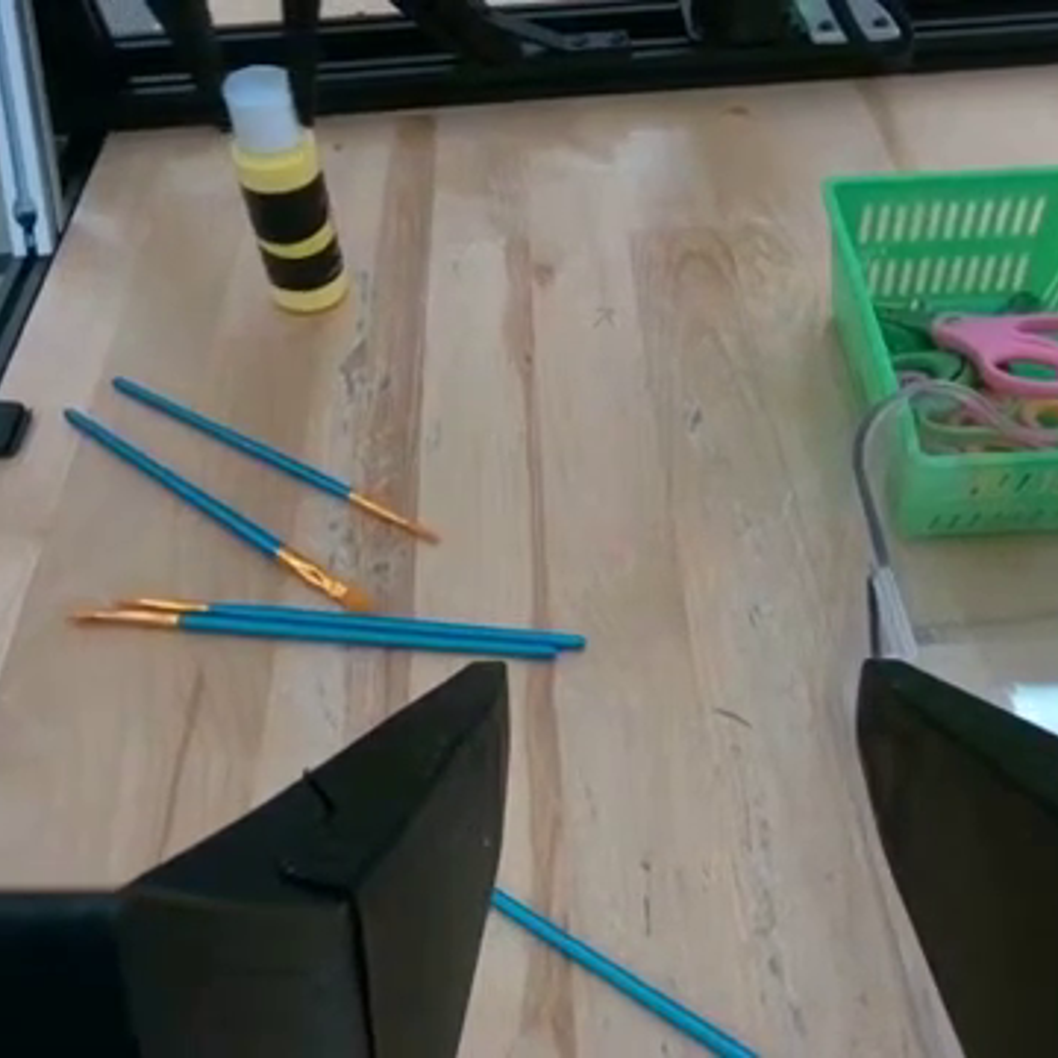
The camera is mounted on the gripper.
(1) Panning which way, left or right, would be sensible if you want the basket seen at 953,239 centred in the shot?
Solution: right
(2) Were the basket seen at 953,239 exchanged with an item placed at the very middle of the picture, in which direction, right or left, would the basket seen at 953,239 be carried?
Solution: left
